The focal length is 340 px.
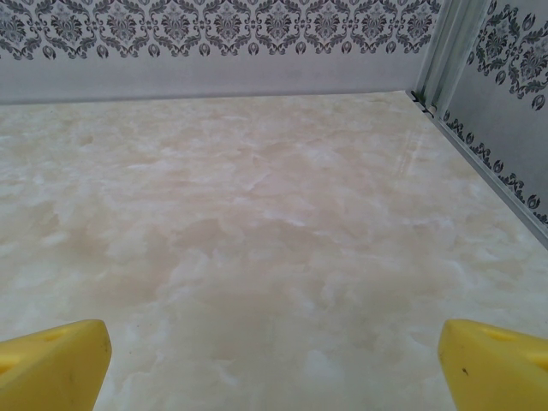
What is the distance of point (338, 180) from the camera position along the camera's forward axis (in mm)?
299

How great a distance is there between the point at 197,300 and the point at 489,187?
0.273 metres

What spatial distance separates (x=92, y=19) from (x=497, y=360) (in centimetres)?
46.7

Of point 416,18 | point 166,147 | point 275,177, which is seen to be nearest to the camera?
point 275,177

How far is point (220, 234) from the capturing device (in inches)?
9.69

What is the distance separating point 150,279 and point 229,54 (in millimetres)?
316

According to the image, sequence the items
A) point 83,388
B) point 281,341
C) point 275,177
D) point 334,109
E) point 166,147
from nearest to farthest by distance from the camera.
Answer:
point 83,388, point 281,341, point 275,177, point 166,147, point 334,109

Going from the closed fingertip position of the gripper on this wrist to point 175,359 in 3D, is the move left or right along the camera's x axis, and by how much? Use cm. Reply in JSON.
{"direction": "left", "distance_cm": 5.4}

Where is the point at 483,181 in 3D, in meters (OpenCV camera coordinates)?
(0.193, -0.025, 0.309)

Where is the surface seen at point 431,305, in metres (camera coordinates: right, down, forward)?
(0.100, 0.061, 0.213)

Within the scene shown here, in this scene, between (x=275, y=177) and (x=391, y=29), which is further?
(x=391, y=29)

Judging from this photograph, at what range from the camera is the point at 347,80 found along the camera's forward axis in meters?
0.465

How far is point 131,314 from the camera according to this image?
19.8 centimetres

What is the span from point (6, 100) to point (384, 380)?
51.1cm

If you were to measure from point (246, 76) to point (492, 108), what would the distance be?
0.305m

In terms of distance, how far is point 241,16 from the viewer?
1.295 feet

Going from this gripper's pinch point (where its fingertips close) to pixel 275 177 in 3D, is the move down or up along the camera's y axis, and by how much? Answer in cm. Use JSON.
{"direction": "up", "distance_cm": 6.3}

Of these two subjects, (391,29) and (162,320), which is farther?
(391,29)

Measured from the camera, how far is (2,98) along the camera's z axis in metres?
0.413

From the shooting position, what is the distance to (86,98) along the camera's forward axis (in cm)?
42.8

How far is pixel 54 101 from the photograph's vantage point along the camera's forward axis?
0.423 m

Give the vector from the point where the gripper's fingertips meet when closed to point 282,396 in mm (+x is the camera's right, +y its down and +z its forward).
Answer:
(3, 60, 77)

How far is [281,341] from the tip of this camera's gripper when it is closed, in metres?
0.106

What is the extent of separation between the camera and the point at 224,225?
0.253 metres

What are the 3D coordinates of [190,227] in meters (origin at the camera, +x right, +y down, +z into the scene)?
(-0.062, 0.014, 0.249)

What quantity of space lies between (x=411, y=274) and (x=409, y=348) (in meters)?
0.054
